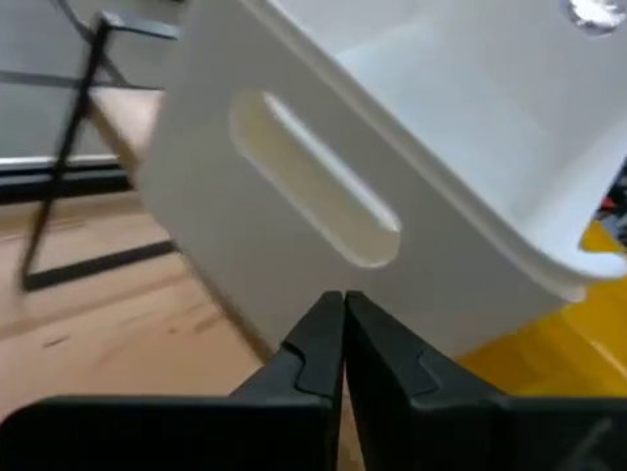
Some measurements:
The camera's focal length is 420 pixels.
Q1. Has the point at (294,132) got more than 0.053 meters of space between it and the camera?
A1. yes

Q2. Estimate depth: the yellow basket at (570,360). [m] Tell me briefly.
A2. From where the picture was taken, the yellow basket at (570,360) is about 0.153 meters away.

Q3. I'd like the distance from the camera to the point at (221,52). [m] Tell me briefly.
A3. From where the picture was taken, the point at (221,52) is about 0.128 meters away.

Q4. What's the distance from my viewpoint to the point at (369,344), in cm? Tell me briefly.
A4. Looking through the camera, the point at (369,344) is about 7.7 centimeters away.

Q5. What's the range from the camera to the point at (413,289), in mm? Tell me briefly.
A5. The distance from the camera to the point at (413,289) is 122 millimeters.

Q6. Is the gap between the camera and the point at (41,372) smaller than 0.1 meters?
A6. no

